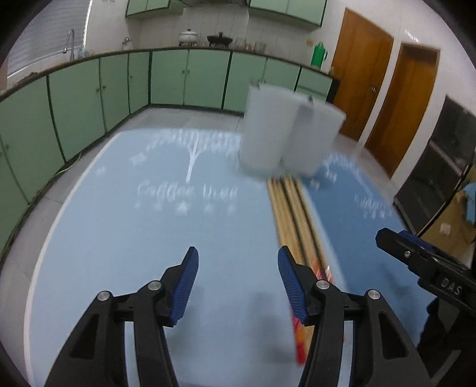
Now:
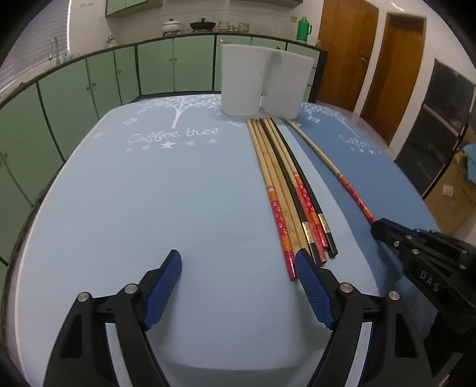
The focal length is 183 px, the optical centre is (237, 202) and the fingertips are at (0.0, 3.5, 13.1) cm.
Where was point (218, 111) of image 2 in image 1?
[236, 161]
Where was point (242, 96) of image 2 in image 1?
[265, 150]
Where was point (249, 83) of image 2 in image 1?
[274, 138]
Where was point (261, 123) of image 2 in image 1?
[282, 184]
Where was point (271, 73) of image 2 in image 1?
[298, 127]
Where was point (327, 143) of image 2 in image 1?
[344, 212]
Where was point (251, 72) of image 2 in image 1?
[278, 126]
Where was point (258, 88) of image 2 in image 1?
[283, 143]
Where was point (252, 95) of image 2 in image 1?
[274, 150]
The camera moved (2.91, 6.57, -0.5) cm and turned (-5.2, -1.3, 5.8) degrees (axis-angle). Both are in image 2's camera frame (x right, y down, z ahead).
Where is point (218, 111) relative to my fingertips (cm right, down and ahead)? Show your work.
Match in image 1: (236, 161)
Lens distortion: too large to triangulate
Estimated depth ≈ 28.5 cm
Right of the camera ≈ -3.3 cm
Down from the camera ≈ -15.6 cm
From the fingertips = (right, down, depth) - fingertips = (-3.3, -15.6, 28.5) - (0.0, 3.5, 13.1) = (-3.3, -19.1, 15.4) cm
If I closed now, would that point be between the fingertips? no
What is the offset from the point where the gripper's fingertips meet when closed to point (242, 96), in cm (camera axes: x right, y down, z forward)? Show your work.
Match in image 1: (265, 150)
Lens distortion: too large to triangulate
Estimated depth ≈ 25.6 cm
Right of the camera ≈ 0.7 cm
Down from the camera ≈ -16.9 cm
From the fingertips = (right, down, depth) - fingertips = (0.7, -16.9, 25.6) - (0.0, 3.5, 13.1) = (0.7, -20.4, 12.5) cm
If I closed now, would that point be between the fingertips? no
